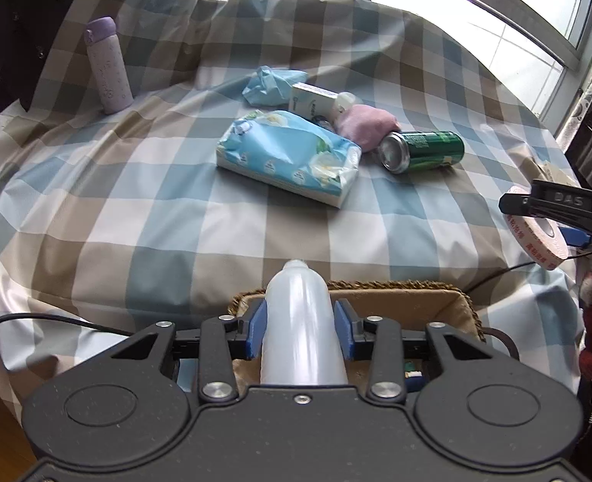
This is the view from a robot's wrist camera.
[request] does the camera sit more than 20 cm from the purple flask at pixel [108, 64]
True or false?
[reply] true
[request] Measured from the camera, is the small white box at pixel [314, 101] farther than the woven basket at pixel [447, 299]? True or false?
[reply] true
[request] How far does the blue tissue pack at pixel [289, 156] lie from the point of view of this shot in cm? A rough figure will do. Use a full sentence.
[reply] Relative to the camera, the blue tissue pack at pixel [289, 156] sits at a depth of 28 cm.
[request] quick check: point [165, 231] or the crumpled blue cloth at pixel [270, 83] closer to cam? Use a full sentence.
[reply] Depth-wise, of point [165, 231] and the crumpled blue cloth at pixel [270, 83], the nearer is point [165, 231].
